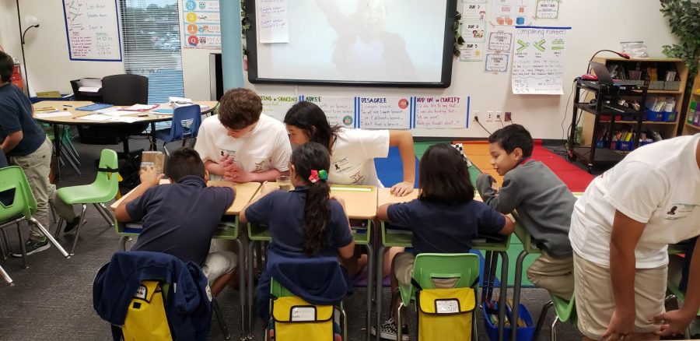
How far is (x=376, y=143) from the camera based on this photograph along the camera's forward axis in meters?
2.63

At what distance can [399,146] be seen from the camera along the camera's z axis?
272 cm

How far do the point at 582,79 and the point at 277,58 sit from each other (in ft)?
11.0

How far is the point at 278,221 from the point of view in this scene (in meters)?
2.03

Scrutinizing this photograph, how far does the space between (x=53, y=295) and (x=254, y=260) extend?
1102 millimetres

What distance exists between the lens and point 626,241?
4.83 ft

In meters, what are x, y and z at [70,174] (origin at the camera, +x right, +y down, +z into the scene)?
(-2.74, 0.04, 4.99)

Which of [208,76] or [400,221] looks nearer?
[400,221]

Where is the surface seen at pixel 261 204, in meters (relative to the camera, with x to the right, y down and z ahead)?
(-0.36, 0.14, 2.07)

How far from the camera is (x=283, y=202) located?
201cm

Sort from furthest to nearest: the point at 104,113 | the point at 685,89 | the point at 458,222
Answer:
the point at 685,89
the point at 104,113
the point at 458,222

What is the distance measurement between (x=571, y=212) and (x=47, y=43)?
21.3 ft

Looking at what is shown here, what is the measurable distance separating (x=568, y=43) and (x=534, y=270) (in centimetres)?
452

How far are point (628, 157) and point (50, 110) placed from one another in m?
4.90

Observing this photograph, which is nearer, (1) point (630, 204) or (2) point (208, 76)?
(1) point (630, 204)

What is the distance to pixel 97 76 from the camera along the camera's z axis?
21.0ft

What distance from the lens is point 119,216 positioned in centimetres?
218

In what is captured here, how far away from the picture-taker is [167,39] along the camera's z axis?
20.7 feet

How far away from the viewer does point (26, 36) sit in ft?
20.5

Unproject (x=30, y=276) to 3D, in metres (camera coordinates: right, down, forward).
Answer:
(-1.88, 0.63, 3.00)

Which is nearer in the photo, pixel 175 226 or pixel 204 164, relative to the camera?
pixel 175 226

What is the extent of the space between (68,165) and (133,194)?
11.7 feet

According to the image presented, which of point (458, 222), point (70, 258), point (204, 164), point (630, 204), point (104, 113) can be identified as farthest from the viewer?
point (104, 113)
